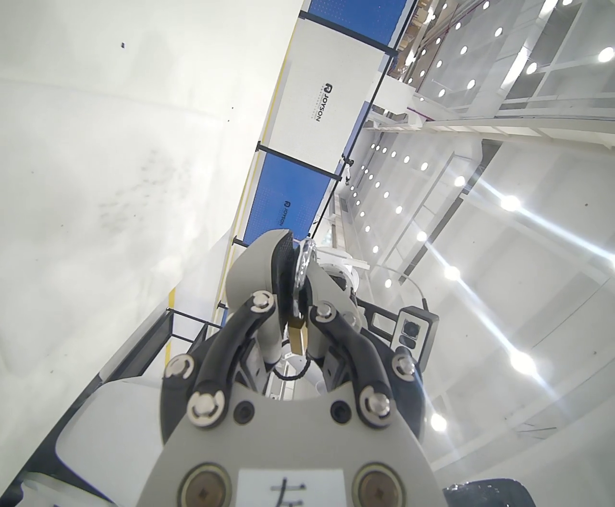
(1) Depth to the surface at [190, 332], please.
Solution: 328 centimeters, roughly.
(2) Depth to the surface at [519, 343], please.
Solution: 465 centimeters, roughly.
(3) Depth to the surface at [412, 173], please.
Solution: 796 centimeters, roughly.
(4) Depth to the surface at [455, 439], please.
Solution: 561 centimeters, roughly.
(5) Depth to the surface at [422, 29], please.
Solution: 717 centimeters, roughly.
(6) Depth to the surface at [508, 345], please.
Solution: 483 centimeters, roughly.
